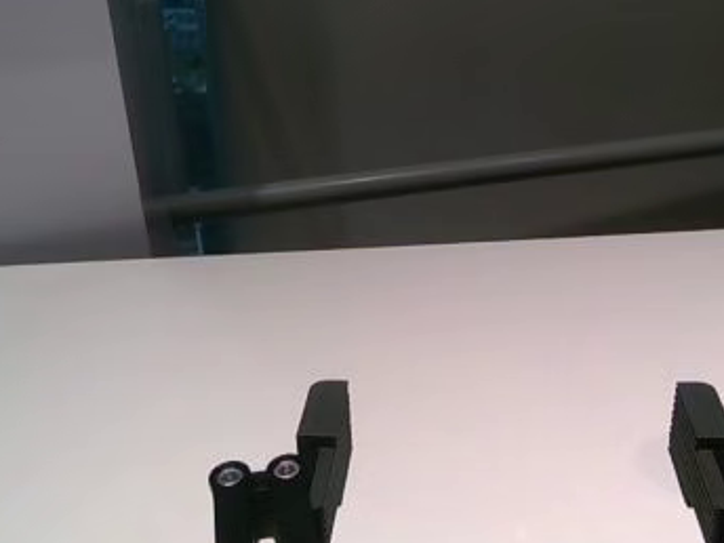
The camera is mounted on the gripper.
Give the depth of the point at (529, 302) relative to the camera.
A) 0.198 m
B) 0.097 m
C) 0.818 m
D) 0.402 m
D) 0.402 m
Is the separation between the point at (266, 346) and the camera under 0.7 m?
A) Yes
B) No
A) Yes
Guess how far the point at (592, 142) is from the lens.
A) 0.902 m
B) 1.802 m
A) 0.902 m
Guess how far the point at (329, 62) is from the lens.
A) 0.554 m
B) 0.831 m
B) 0.831 m
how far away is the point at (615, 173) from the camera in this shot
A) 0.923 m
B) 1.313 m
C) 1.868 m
A) 0.923 m
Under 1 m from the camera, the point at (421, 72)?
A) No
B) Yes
B) Yes
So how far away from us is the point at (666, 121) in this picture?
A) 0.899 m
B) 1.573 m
A) 0.899 m
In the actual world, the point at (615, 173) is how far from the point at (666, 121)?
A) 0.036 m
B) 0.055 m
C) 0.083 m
C) 0.083 m
